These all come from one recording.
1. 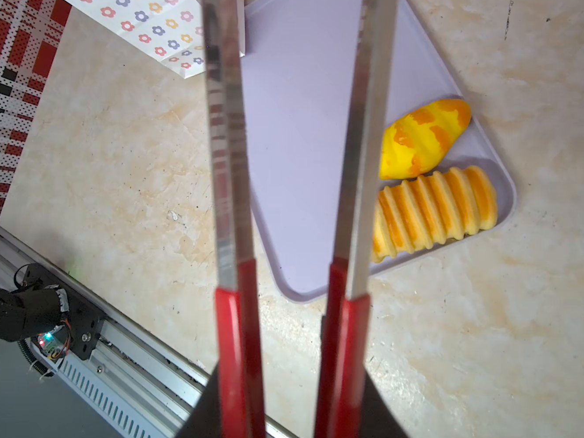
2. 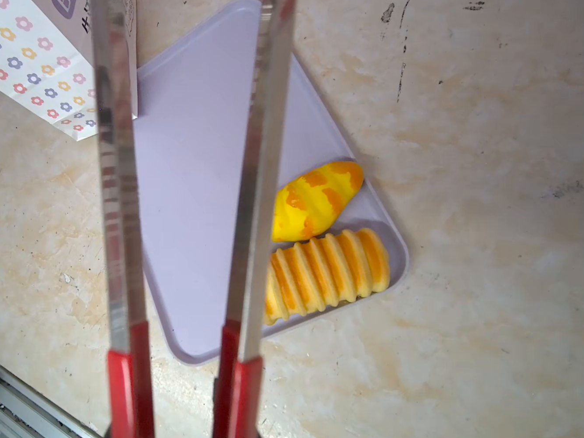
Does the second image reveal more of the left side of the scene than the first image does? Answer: No
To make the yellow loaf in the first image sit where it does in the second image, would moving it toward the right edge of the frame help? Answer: No
